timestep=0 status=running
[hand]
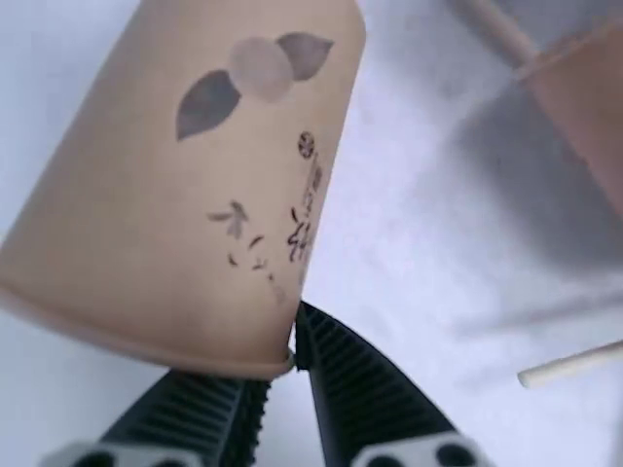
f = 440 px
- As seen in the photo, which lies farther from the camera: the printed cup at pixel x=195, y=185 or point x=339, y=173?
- point x=339, y=173
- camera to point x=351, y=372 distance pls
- 12.1 cm
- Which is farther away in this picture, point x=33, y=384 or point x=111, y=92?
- point x=33, y=384
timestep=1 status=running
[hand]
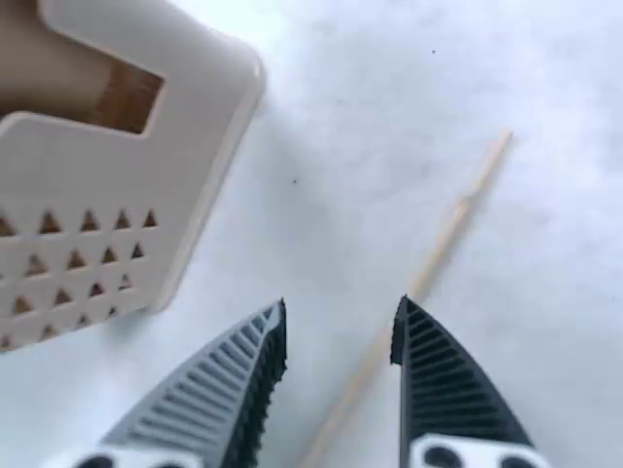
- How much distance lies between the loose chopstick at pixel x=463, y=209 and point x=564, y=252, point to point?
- 3.9 cm
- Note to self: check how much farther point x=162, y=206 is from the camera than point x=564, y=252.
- 2.8 cm
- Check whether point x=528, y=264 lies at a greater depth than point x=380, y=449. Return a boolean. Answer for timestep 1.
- false
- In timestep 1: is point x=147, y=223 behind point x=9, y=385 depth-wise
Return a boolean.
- false
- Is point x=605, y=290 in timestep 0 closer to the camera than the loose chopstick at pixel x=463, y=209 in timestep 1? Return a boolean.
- true
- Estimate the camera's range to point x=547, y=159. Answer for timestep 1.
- 16.1 cm
